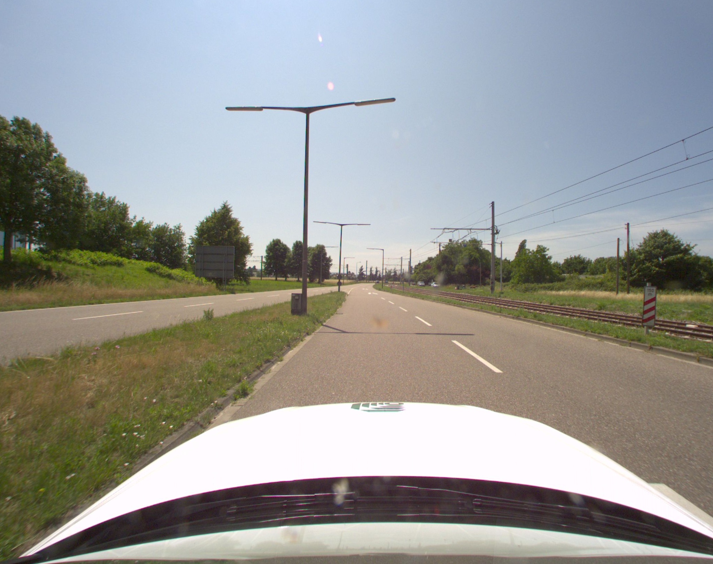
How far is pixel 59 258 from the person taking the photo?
24763 millimetres

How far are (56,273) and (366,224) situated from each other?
29.6 m

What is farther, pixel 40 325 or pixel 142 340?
pixel 40 325

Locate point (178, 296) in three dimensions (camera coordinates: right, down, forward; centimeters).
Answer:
(-1231, 102, 2317)

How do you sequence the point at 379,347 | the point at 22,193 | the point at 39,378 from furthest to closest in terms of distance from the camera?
1. the point at 22,193
2. the point at 379,347
3. the point at 39,378

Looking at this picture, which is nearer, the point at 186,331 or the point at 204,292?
the point at 186,331

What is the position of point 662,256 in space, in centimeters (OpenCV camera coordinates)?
(4834, -394, 4828)

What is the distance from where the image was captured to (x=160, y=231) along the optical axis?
60522 mm

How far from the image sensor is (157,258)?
5861cm

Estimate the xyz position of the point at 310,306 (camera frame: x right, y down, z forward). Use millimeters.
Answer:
(-2300, 1264, 16855)

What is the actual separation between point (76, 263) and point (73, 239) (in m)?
8.28

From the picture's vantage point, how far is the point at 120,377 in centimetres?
452

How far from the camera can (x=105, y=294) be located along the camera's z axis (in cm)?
1944

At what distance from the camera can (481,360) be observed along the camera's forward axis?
602 centimetres

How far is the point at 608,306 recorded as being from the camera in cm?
1853

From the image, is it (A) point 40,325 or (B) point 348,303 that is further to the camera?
(B) point 348,303

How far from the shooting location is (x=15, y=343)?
305 inches

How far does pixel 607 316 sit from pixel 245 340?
17.1 meters

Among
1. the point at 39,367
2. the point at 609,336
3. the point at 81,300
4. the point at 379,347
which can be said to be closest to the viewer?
the point at 39,367

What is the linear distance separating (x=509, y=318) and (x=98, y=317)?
1579cm

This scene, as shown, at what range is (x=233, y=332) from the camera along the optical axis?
26.6 ft

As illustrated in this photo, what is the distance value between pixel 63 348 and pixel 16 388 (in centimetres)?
403

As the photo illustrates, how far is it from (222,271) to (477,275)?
6256 cm
